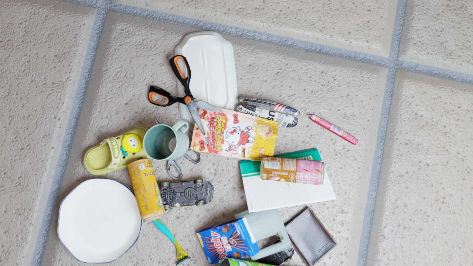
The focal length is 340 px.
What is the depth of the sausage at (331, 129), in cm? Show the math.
Edges: (309, 114), (358, 143)
Real size ≈ 14.9 cm
Apparent size = √((358 - 309)² + (143 - 114)²) = 57 px
Distance from the camera = focal length × real size / apparent size = 340 × 14.9 / 57 = 88.9 cm
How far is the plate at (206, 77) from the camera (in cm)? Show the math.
Edges: (186, 34), (193, 123)
Real size ≈ 23.4 cm
Apparent size = √((193 - 186)² + (123 - 34)²) = 89 px
Distance from the camera = focal length × real size / apparent size = 340 × 23.4 / 89 = 89.4 cm
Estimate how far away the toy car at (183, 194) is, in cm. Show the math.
Edges: (161, 196), (214, 189)
Real size ≈ 13.4 cm
Apparent size = √((214 - 161)² + (196 - 189)²) = 53 px
Distance from the camera = focal length × real size / apparent size = 340 × 13.4 / 53 = 86.0 cm
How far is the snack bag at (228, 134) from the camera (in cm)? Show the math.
Edges: (193, 127), (275, 141)
Real size ≈ 20.9 cm
Apparent size = √((275 - 193)² + (141 - 127)²) = 83 px
Distance from the camera = focal length × real size / apparent size = 340 × 20.9 / 83 = 85.6 cm
